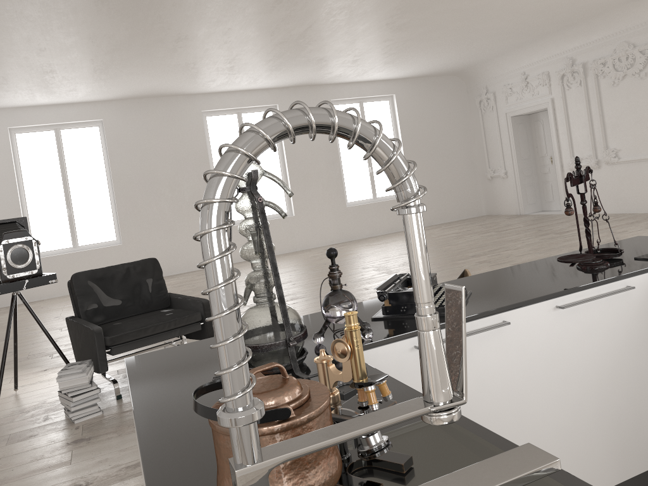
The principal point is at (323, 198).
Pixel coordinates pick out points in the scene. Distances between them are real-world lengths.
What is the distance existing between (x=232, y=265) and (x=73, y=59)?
902 centimetres

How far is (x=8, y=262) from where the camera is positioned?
14.4 feet

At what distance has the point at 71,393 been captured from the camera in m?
3.96

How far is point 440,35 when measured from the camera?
33.6 feet

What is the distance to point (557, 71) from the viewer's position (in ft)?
39.6

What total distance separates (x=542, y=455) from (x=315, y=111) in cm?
34

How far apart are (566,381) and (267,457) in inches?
78.8

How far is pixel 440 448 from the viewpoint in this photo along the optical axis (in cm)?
105

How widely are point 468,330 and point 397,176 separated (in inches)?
64.2

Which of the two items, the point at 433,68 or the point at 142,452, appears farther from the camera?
the point at 433,68

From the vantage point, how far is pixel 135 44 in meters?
8.05

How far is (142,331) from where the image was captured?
174 inches

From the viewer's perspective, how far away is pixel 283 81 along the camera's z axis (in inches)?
484

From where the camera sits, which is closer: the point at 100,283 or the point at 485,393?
the point at 485,393

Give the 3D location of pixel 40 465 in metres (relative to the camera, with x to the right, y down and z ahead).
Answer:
(-1.69, 1.60, 3.34)

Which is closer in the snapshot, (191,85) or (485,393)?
(485,393)

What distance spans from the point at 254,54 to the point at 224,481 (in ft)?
30.8

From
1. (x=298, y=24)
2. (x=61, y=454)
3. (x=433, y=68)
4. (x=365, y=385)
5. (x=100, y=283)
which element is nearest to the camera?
(x=365, y=385)

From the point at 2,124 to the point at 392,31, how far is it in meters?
7.68

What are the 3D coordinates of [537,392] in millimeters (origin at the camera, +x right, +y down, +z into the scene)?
(773, 701, 2024)

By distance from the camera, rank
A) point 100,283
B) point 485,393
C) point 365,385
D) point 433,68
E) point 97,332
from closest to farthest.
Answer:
1. point 365,385
2. point 485,393
3. point 97,332
4. point 100,283
5. point 433,68

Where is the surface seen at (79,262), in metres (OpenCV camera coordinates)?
(-4.95, 1.31, 11.33)

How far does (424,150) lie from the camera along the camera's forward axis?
47.4 feet
